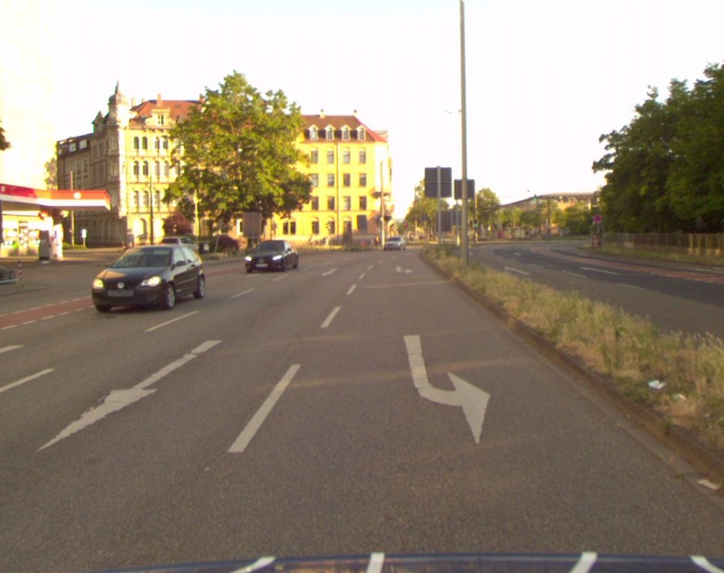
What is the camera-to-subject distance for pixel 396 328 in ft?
36.0

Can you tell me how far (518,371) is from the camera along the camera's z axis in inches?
291

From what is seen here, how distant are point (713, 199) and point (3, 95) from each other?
173 ft

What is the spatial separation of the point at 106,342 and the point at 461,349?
5.91 metres

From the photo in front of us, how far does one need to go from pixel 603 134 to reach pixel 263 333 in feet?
140

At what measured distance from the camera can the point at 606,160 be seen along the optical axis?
150ft

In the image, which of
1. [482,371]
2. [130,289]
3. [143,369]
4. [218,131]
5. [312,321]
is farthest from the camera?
[218,131]

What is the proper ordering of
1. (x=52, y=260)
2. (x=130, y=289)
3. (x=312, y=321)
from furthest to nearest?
(x=52, y=260), (x=130, y=289), (x=312, y=321)

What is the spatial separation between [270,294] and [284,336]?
7882mm

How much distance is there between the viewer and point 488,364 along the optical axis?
7.92 metres

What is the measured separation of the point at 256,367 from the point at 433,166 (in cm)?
4893

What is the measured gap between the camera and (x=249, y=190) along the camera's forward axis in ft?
179

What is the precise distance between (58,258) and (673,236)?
41.4 metres

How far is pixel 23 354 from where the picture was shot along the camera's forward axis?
9755 mm

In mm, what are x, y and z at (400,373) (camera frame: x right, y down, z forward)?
(466, 1016, 7601)

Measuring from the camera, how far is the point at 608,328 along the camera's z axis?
8.23 metres

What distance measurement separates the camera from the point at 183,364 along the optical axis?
27.9 ft

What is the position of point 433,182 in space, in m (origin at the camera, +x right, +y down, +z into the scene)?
(6.49, -9.35, 55.09)

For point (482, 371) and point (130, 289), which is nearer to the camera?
point (482, 371)

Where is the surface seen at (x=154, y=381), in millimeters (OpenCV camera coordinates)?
(-2449, 1101, 7610)

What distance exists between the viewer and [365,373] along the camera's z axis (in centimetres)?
766

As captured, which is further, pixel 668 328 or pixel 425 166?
pixel 425 166

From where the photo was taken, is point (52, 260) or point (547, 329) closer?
point (547, 329)
